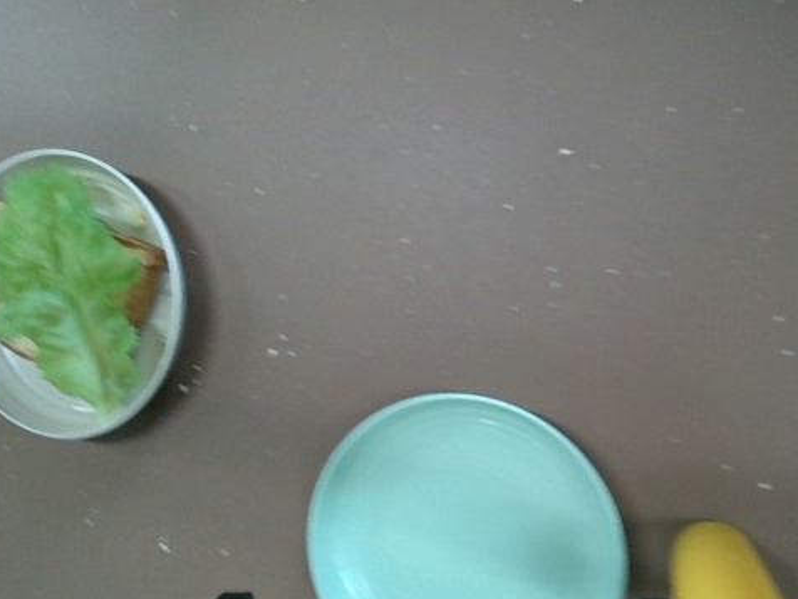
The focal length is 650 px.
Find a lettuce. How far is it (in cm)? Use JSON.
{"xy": [62, 276], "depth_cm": 43.4}
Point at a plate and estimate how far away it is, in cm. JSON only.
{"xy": [468, 549], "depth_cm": 41.1}
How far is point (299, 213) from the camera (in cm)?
42.5
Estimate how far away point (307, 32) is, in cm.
41.4
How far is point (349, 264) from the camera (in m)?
0.420
